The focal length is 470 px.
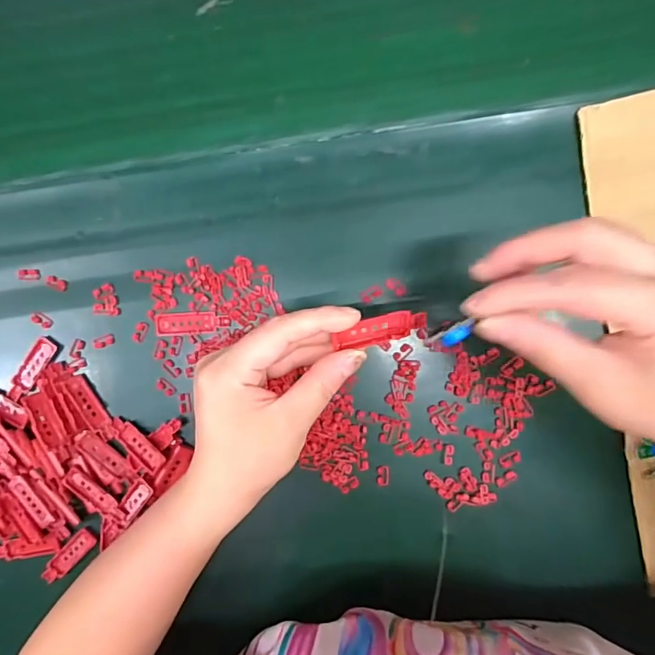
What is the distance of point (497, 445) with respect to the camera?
0.352 m

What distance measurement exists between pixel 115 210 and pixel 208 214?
0.232 ft

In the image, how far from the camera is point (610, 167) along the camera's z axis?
34.8 cm

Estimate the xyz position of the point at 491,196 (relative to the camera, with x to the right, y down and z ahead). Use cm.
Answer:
(11.2, -9.0, 34.9)

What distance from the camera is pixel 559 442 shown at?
35.5cm

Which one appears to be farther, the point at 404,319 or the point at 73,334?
the point at 73,334

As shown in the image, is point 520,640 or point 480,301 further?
point 520,640

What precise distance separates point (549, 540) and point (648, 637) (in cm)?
10.0

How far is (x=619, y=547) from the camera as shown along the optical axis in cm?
35.9

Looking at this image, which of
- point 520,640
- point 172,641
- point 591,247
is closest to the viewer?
point 591,247

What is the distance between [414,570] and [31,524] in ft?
0.963

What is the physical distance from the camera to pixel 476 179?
1.138 feet

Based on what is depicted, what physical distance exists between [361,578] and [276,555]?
0.072 meters

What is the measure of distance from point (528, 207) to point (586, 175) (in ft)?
0.136

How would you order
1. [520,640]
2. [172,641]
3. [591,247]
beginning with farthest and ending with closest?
[172,641] → [520,640] → [591,247]

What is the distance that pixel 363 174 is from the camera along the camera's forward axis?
0.347 metres

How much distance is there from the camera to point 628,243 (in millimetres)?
217

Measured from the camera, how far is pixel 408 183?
1.138ft

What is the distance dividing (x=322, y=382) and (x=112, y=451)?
194 millimetres

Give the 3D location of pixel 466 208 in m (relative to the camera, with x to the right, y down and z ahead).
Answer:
(0.096, -0.083, 0.350)

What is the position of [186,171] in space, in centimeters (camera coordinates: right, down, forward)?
(-10.6, -11.5, 35.0)

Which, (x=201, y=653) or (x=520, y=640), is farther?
(x=201, y=653)

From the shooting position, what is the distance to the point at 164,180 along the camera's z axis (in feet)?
1.142
